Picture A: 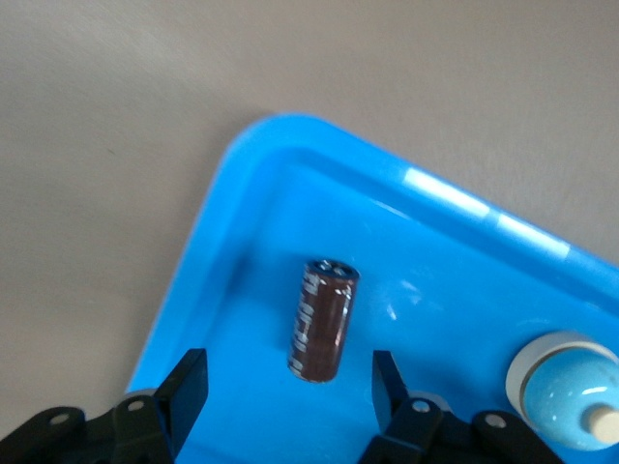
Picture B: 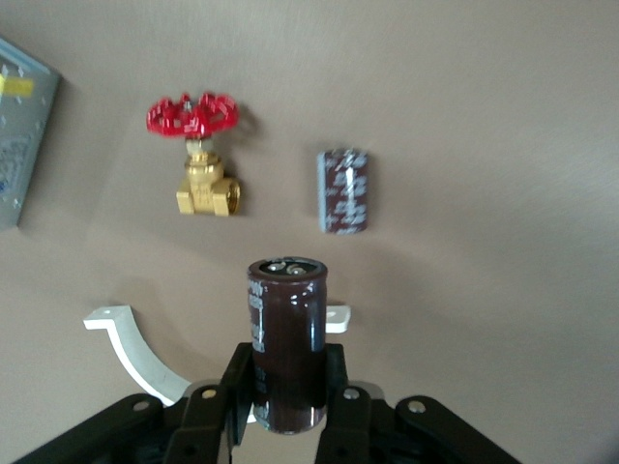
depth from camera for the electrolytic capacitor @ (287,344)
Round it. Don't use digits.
thirteen centimetres
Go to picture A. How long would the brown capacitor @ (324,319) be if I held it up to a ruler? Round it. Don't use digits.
seven centimetres
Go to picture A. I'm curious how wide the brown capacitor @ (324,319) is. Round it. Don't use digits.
three centimetres
